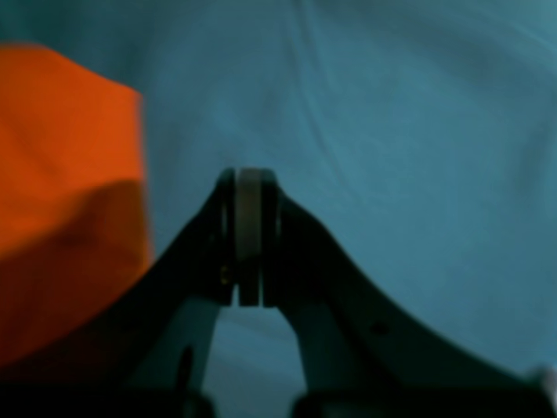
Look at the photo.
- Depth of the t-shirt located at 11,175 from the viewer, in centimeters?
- ~14.8 cm
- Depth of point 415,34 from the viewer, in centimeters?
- ~20.5 cm
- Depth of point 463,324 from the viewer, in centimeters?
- ~21.1 cm
